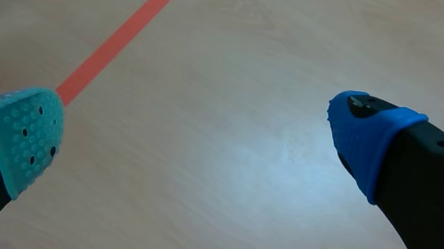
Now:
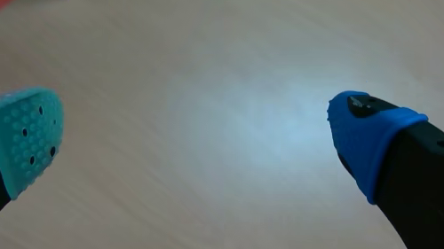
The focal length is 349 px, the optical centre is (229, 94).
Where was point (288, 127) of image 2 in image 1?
[319, 173]
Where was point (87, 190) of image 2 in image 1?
[159, 242]
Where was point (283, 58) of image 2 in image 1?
[308, 114]
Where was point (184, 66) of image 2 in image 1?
[227, 129]
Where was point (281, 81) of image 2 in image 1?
[308, 134]
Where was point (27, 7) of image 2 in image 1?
[96, 90]
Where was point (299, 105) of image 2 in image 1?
[326, 154]
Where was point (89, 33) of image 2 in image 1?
[147, 107]
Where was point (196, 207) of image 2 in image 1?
out of view
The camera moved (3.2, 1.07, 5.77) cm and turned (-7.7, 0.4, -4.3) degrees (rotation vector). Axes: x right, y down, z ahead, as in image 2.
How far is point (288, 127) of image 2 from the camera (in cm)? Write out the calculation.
In image 1: (319, 173)
Lens distortion: small
Corrected for the turn = (319, 173) rotated by (7.7, -0.4, 4.3) degrees = (310, 131)
Shift in x = 310 - 288 = 22 px
Pixels from centre = 310 - 229 = 81 px
Depth = (focal length * move right - pixels from centre * move ahead) / shift = (349 * 3.2 - 81 * 5.77) / 22 = (1116.8 - 467.37) / 22 = 649.43 / 22 = 29.5 cm
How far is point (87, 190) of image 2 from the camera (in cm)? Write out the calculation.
In image 1: (159, 242)
Lens distortion: small
Corrected for the turn = (159, 242) rotated by (7.7, -0.4, 4.3) degrees = (151, 184)
Shift in x = 151 - 87 = 64 px
Pixels from centre = 151 - 229 = -78 px
Depth = (focal length * move right - pixels from centre * move ahead) / shift = (349 * 3.2 - (-78) * 5.77) / 64 = (1116.8 - (-450.06)) / 64 = 1566.86 / 64 = 24.5 cm
